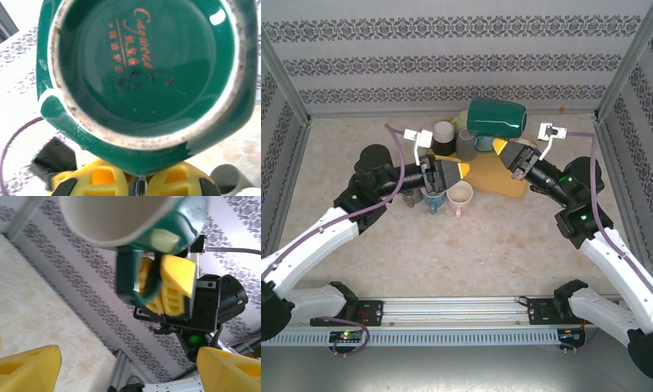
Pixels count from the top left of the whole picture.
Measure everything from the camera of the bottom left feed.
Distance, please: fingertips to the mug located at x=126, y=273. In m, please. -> ~0.047 metres.
